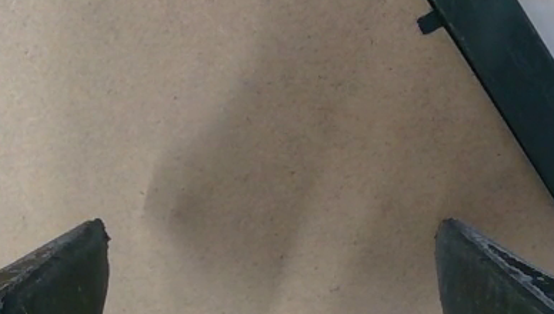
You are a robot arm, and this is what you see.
Which is farther away in this picture, the spot at pixel [447, 102] or the spot at pixel [112, 197]?
spot at pixel [112, 197]

I'd like the distance from the camera to the spot at pixel [62, 102]. (in millimeters) Number only.
168

Depth estimate for the spot at pixel [164, 221], please. (in millimeters) Number only.
170

